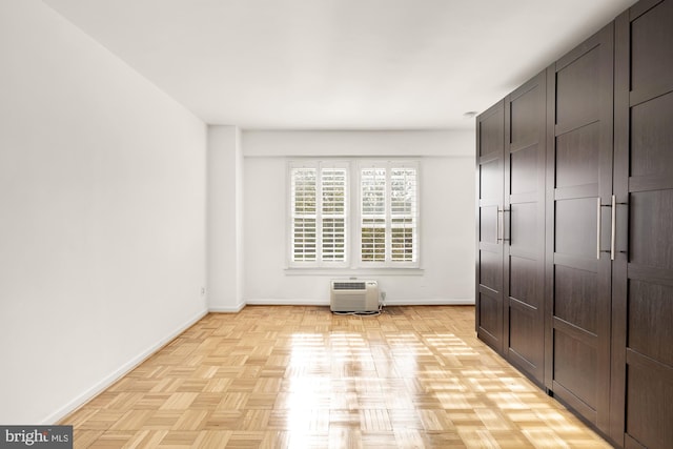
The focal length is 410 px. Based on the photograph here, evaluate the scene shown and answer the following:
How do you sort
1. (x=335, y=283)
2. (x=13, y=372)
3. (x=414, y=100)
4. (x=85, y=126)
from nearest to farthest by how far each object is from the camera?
1. (x=13, y=372)
2. (x=85, y=126)
3. (x=414, y=100)
4. (x=335, y=283)

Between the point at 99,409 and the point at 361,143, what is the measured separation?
4.44m

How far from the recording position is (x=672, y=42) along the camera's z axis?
1.86 metres

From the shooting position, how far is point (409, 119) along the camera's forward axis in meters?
5.27

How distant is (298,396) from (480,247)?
92.7 inches

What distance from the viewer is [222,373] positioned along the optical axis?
335 centimetres

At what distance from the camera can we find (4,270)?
6.94ft

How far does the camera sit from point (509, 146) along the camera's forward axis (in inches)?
138

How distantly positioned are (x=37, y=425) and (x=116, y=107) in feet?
7.33

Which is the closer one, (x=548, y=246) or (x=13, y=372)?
(x=13, y=372)

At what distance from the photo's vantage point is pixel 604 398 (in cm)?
230

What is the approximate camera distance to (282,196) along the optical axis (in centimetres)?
600

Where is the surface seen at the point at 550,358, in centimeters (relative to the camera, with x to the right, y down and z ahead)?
(150, 93, 288)

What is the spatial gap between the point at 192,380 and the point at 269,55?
8.52ft

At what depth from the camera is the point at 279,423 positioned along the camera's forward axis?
2.51 metres

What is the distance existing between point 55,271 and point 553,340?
3281 mm

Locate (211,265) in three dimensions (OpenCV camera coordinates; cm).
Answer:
(-168, 55, 554)

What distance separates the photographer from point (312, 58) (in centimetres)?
324

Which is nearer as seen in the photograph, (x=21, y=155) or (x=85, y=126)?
(x=21, y=155)

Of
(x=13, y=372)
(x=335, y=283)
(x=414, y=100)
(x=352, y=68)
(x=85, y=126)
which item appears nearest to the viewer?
(x=13, y=372)

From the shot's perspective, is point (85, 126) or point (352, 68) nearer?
point (85, 126)

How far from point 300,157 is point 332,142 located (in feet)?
1.72

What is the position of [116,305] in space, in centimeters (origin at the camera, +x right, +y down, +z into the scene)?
(-172, 63, 321)
